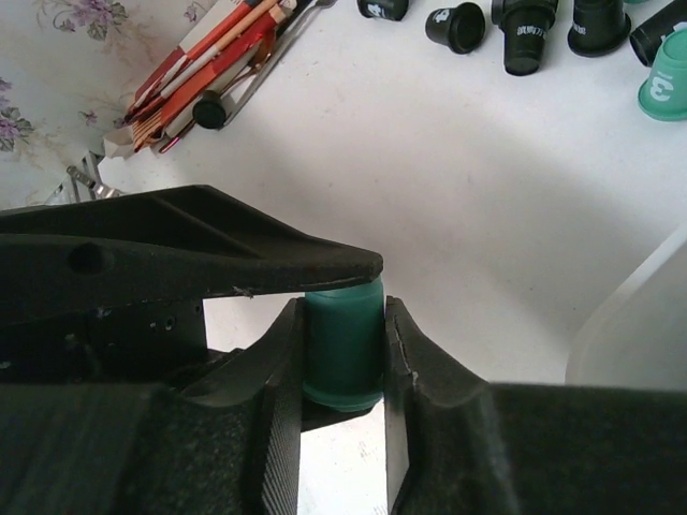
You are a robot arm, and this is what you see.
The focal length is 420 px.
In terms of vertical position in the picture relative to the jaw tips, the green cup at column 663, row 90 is further up.
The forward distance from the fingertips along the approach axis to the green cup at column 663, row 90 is 14 cm.
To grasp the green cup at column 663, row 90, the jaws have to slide right.
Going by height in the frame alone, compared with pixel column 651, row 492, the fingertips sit higher.
